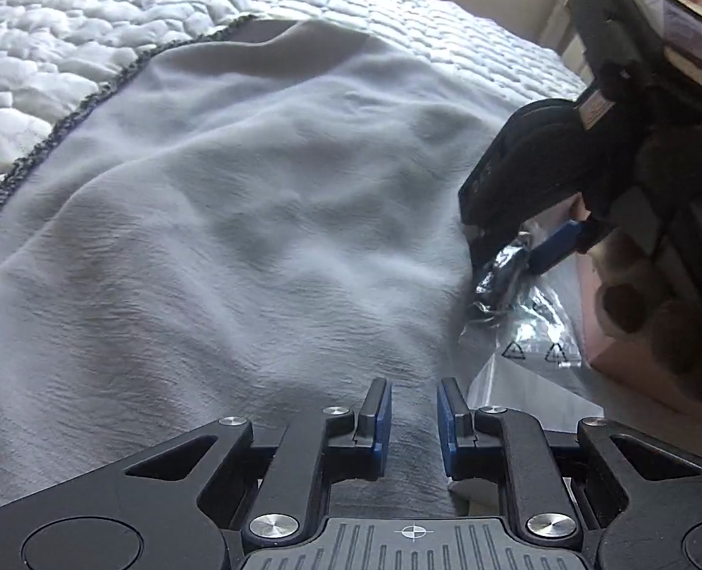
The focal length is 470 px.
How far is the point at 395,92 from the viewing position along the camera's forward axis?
1.289 feet

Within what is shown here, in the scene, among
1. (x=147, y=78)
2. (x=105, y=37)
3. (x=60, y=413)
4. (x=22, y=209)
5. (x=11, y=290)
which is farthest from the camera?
(x=105, y=37)

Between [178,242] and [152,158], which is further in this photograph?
[152,158]

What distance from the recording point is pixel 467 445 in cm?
9.5

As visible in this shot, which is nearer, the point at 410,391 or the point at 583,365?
the point at 410,391

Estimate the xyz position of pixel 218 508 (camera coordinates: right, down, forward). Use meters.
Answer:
(-0.025, 0.039, 0.075)

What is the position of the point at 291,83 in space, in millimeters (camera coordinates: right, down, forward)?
(-54, -171, 376)

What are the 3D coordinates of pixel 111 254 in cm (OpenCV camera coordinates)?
(-10.3, -1.2, 18.3)

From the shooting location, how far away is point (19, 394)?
0.138 meters

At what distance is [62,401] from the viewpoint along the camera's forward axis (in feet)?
0.472

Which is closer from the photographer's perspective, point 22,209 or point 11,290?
point 11,290

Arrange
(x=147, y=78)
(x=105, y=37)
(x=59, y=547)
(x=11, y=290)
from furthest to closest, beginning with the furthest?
1. (x=105, y=37)
2. (x=147, y=78)
3. (x=11, y=290)
4. (x=59, y=547)

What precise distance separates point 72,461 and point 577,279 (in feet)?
1.056

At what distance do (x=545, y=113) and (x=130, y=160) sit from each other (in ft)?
0.691

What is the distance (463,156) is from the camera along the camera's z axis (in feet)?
1.071

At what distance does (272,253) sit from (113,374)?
101 millimetres

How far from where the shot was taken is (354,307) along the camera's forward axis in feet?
0.687

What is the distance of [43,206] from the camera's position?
201 millimetres

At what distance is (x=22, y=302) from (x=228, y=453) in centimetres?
14.4

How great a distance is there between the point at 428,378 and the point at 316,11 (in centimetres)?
60.2

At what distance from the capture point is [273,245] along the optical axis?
231 mm

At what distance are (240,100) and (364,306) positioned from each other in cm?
21.1

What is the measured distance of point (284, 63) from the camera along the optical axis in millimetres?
385
